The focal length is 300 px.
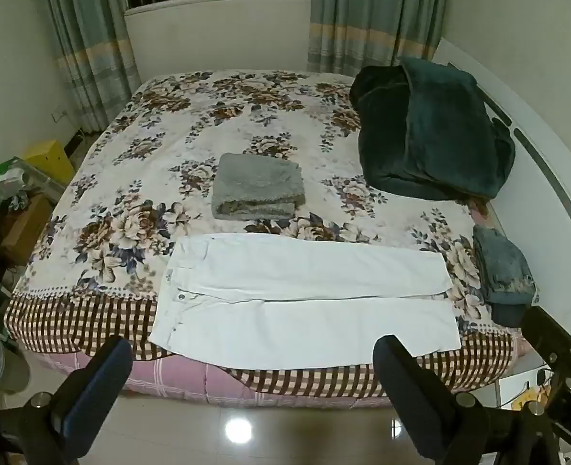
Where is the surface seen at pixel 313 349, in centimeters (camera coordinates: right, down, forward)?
(7.6, 29.6, 70.5)

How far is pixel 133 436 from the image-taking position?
859 mm

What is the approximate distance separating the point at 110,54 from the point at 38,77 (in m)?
0.647

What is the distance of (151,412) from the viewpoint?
36.90 inches

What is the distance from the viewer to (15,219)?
1.214 metres

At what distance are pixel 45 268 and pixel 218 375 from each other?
744 mm

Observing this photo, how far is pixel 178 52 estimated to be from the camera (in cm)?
184.5

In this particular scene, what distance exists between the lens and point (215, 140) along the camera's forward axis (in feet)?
3.985

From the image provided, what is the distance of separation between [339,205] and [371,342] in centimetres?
49.4

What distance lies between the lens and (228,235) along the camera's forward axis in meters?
0.907

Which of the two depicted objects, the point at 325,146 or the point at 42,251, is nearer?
the point at 42,251

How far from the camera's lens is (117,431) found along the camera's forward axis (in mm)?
855

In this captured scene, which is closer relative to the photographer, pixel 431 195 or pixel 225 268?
pixel 225 268

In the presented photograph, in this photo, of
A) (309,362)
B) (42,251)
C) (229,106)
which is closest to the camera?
(309,362)

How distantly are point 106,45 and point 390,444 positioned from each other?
116.02 inches

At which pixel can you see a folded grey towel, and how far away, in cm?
[258, 186], 93.8 cm

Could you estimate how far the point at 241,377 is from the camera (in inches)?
25.85

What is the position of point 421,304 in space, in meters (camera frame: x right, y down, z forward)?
(0.421, 0.211, 0.807)

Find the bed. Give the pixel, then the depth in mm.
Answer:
(229, 117), 1337 mm
